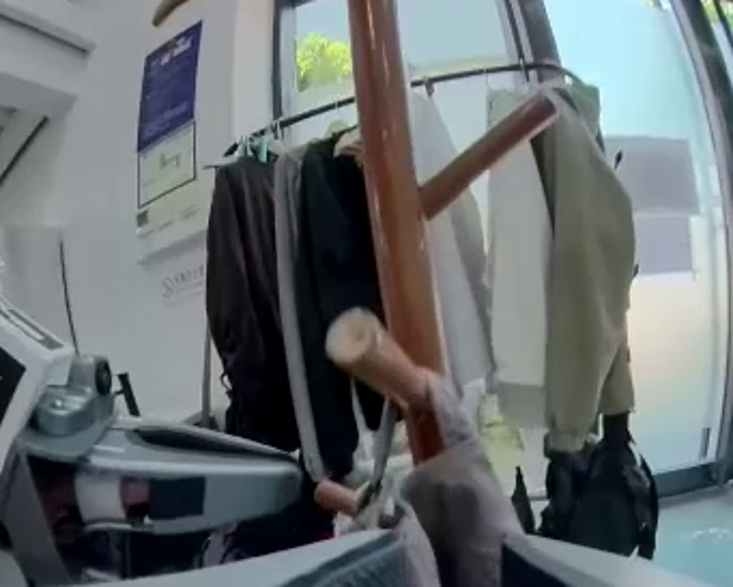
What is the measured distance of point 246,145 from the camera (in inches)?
31.62

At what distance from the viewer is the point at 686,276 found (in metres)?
0.848

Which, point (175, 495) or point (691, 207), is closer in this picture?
point (175, 495)

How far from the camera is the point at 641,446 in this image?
35.41 inches

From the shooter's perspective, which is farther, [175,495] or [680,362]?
[680,362]

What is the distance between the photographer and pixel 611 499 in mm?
441

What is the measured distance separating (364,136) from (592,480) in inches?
29.09

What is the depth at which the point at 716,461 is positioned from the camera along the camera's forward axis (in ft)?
2.404

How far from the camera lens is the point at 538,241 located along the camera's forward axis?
47.9 centimetres

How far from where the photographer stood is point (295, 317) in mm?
643

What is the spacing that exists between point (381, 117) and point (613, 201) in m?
0.454

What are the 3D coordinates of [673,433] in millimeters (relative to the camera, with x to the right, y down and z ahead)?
(1230, 512, 849)

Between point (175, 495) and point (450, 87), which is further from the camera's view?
point (450, 87)

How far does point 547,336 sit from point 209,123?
1131 mm

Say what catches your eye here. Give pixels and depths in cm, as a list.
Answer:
- short peg (377,355): 10.0 cm

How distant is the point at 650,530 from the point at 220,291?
40.90 inches

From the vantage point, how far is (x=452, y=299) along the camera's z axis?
543mm

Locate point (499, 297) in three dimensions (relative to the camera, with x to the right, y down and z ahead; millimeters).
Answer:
(213, 1, 501)
